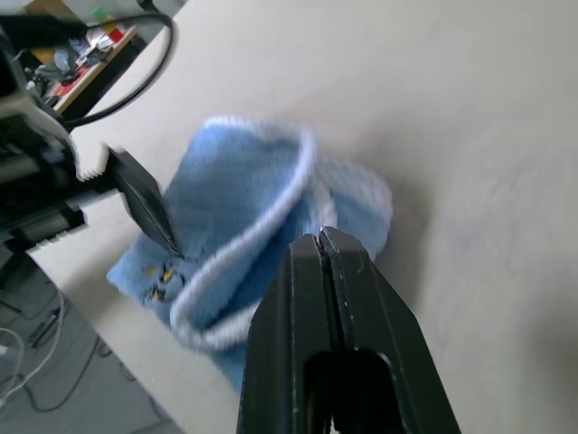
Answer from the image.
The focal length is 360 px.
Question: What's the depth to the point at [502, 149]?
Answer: approx. 17.6 cm

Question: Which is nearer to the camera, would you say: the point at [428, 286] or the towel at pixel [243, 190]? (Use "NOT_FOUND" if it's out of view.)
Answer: the point at [428, 286]

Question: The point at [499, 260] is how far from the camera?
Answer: approx. 14.9 cm

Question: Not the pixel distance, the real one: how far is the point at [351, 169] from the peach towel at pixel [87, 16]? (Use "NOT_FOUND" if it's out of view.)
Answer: NOT_FOUND

